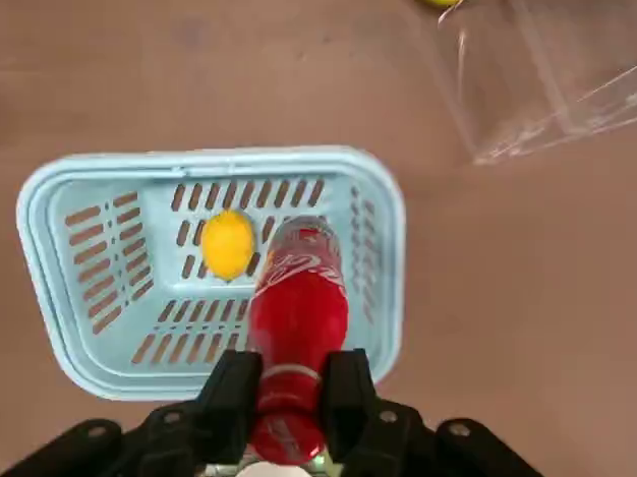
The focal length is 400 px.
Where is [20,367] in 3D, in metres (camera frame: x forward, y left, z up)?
(0.579, 0.443, -0.193)

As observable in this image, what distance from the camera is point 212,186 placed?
49.4cm

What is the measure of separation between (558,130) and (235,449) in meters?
0.516

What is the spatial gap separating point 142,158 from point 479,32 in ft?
1.258

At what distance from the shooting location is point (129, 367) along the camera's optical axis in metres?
0.398

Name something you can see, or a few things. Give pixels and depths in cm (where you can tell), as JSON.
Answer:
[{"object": "yellow fruit", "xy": [227, 243], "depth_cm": 45.9}, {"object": "bottle", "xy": [296, 311]}]

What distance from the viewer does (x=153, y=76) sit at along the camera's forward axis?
456 mm

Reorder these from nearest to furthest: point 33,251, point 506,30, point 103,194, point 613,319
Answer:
point 33,251
point 103,194
point 506,30
point 613,319

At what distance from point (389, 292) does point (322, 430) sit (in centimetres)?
23.6

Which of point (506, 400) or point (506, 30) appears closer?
point (506, 30)

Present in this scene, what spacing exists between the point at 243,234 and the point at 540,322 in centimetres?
43.2

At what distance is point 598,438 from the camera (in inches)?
24.21

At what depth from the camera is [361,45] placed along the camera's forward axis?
44.5 centimetres

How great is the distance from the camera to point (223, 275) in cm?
47.6

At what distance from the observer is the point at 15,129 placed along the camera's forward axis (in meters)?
0.475

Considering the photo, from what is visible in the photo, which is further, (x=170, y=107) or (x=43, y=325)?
(x=43, y=325)

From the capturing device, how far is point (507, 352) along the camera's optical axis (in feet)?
1.866

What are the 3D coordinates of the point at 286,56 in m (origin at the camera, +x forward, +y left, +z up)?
(0.449, 0.036, 0.207)
